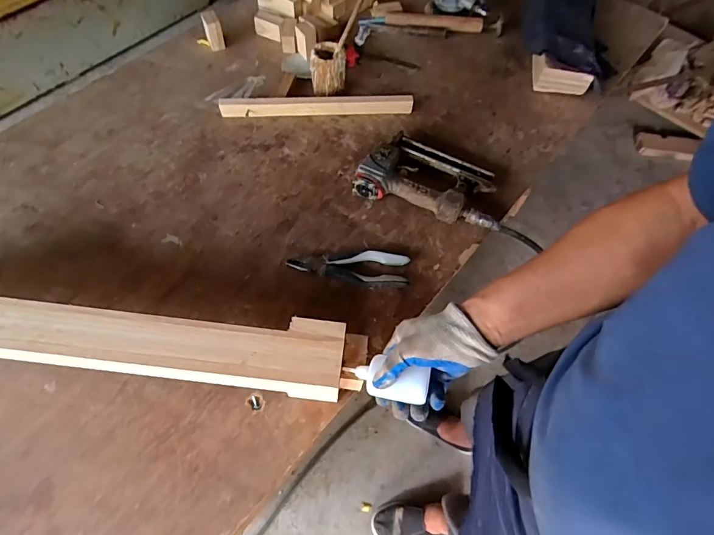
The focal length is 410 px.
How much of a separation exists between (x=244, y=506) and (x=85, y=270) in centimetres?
43.9

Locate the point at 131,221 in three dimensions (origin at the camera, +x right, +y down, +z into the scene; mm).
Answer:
(-388, -79, 700)

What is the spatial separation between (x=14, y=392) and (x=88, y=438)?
5.12 inches

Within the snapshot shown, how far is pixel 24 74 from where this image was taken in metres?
1.542

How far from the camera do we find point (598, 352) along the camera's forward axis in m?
0.283

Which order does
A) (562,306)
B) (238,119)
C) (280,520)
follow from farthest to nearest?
1. (280,520)
2. (238,119)
3. (562,306)

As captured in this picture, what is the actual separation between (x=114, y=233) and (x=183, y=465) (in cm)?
39.7

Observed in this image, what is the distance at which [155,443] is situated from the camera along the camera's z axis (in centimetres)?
54.7

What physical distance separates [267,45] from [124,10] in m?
1.114

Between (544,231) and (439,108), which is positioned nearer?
(439,108)

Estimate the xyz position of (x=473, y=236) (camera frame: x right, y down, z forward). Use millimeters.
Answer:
(206, -54, 719)

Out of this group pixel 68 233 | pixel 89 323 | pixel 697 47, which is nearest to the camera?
pixel 89 323

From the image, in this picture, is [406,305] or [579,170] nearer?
[406,305]

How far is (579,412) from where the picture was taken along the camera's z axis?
0.278 m

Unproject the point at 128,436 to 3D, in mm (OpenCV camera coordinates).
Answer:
(-309, 229, 551)

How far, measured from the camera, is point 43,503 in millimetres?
512

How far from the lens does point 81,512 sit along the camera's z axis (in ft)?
1.663

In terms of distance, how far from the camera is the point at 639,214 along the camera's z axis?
0.385 metres

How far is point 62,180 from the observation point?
72.3 centimetres

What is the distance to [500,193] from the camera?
741mm

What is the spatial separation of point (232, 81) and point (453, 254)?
1.912ft

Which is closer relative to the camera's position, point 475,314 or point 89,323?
point 475,314

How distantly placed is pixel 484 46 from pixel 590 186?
0.949m
